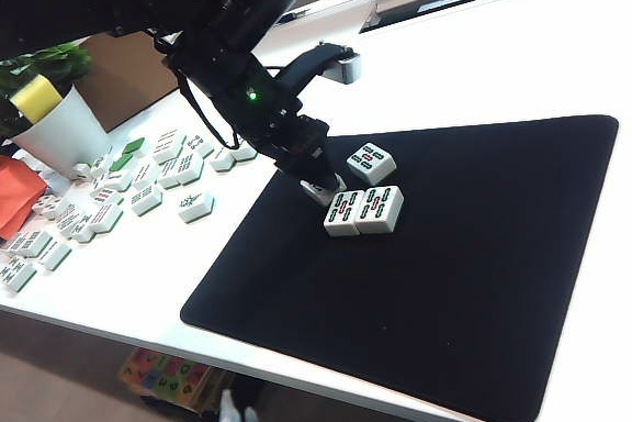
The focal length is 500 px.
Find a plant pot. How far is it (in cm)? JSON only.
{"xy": [67, 137], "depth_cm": 95.8}
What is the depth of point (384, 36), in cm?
75.2
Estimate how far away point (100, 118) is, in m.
1.11
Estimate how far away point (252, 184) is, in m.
0.66
